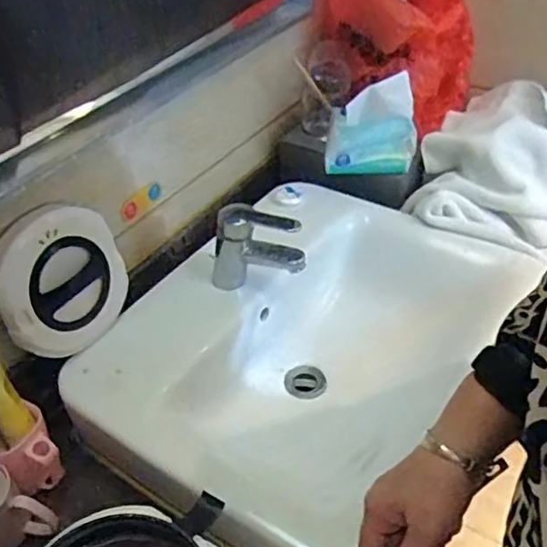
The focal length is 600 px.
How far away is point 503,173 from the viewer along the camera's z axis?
904 millimetres

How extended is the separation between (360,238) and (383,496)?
1.664ft

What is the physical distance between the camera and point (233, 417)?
0.739 meters

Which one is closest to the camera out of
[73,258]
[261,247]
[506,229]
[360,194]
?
[73,258]

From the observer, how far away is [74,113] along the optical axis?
2.170 feet

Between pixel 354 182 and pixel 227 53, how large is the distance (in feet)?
0.896

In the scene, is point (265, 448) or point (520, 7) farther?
point (520, 7)

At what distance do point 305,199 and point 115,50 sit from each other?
0.380 m

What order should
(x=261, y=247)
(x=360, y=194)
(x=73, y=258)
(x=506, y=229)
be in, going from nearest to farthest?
(x=73, y=258), (x=261, y=247), (x=506, y=229), (x=360, y=194)

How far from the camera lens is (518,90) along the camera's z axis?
3.142 feet

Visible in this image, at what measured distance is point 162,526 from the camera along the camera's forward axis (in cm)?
46.8

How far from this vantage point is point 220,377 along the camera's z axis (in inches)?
29.97

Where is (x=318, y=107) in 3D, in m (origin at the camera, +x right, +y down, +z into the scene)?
(0.071, -0.268, 1.021)

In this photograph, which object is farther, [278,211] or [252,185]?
[252,185]

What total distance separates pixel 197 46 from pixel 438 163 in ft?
1.350

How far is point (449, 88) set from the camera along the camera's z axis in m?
1.056

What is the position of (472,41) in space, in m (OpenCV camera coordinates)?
(0.319, -0.371, 1.036)

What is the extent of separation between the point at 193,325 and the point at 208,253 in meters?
0.115

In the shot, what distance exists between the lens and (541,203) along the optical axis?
0.873 meters

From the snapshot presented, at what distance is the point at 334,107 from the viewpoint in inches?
37.64

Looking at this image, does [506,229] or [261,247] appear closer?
[261,247]

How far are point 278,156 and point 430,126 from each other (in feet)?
0.874

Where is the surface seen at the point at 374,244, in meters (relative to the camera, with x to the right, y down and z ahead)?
(0.146, -0.040, 0.903)
